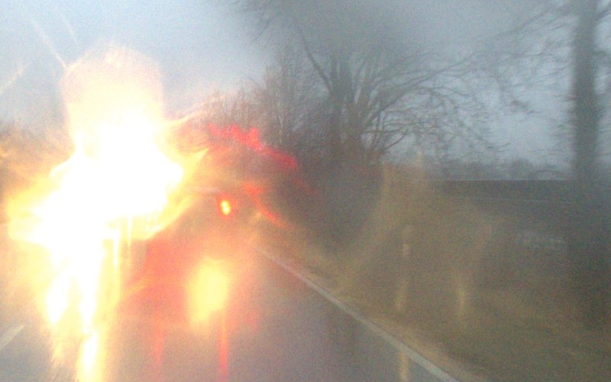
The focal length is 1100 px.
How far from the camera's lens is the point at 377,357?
1399 cm

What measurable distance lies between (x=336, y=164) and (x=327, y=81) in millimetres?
2628

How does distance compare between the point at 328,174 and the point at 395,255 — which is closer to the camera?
the point at 395,255

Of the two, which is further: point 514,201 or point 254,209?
point 514,201

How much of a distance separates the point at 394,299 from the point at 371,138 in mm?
16694

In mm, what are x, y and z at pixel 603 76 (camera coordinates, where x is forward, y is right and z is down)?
(14053, 3657, -1356)

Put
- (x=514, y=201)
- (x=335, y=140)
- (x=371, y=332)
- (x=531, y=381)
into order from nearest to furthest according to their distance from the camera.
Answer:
(x=531, y=381) → (x=371, y=332) → (x=514, y=201) → (x=335, y=140)

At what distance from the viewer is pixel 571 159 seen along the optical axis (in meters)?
14.3

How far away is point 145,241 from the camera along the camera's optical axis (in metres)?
18.2

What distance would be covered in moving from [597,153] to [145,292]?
24.3 feet

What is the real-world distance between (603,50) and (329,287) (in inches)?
202

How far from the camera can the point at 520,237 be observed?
22180mm

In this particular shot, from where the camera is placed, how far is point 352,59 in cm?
3082

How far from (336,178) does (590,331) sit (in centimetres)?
2400

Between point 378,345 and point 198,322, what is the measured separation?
524cm

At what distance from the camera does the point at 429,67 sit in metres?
31.8

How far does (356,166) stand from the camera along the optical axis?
30.8 meters

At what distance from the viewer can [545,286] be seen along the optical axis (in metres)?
20.3

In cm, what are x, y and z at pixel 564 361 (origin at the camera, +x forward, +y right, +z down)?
(996, 226, 142)

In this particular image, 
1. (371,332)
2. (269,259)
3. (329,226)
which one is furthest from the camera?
(329,226)

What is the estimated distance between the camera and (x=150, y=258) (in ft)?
60.1

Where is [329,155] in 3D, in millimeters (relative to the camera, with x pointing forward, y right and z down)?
(36911, 801, -1108)
